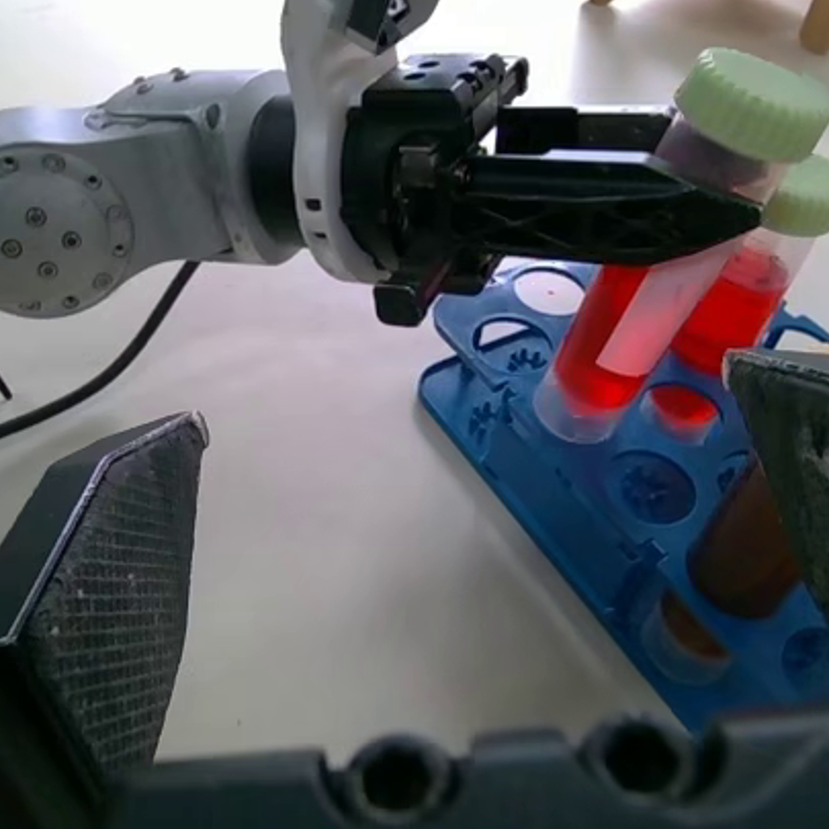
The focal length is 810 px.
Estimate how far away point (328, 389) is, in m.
0.31
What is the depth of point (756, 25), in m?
0.66
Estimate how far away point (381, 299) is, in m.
0.23
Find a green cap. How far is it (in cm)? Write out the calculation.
Pixel: (758, 107)
Endpoints: (684, 82), (821, 133)
Span in pixels = sqrt((821 - 684)**2 + (133 - 82)**2) = 146 px
Actual span ~ 3.2 cm
Depth = focal length * actual span / span in pixels = 810 * 3.2 / 146 = 17.8 cm
